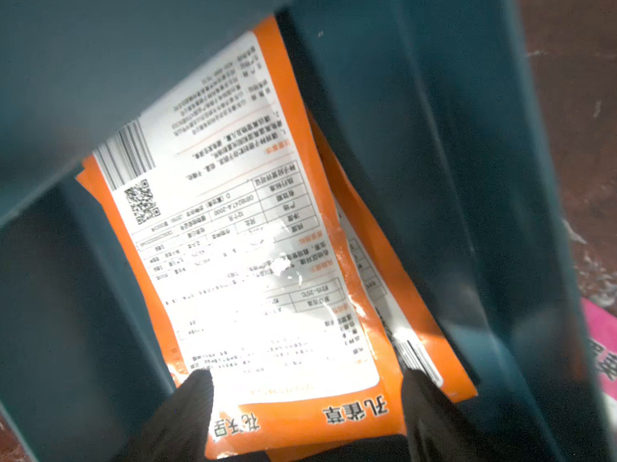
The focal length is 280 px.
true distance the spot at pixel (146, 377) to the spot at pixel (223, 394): 5.6 centimetres
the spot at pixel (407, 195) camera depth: 11.5 centimetres
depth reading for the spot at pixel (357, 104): 11.0 centimetres
